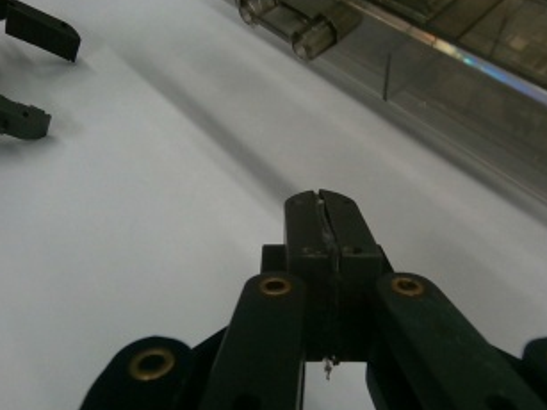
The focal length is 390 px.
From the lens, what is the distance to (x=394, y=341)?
2.46 inches

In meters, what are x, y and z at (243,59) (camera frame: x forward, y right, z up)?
(0.236, -0.018, 0.089)

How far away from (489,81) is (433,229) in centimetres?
6.8

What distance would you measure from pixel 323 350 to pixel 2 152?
0.753ft

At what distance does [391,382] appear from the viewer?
0.066 metres

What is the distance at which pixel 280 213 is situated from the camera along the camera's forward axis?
181mm

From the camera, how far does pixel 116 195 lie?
0.656 feet

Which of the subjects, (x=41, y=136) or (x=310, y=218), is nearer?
(x=310, y=218)

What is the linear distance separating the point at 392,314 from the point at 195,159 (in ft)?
0.518

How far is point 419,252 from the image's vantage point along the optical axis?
0.531 feet

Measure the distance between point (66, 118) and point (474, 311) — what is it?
9.34 inches

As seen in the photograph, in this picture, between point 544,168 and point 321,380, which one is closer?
point 321,380

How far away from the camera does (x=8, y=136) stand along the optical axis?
0.232 metres

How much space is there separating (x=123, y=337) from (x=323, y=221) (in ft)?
0.379

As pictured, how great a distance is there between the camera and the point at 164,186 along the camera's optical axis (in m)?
0.198

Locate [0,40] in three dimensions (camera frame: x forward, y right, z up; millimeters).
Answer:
(279, -194, 118)

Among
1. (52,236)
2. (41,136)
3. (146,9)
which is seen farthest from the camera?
(146,9)

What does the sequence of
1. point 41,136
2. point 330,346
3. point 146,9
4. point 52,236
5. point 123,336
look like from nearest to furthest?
1. point 330,346
2. point 123,336
3. point 52,236
4. point 41,136
5. point 146,9

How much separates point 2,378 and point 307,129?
0.575 feet

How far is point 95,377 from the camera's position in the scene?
0.158 metres

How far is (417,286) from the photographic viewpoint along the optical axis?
71 millimetres

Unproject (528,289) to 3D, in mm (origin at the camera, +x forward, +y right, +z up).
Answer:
(148, 99, -33)

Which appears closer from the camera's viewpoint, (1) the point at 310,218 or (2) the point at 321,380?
(1) the point at 310,218
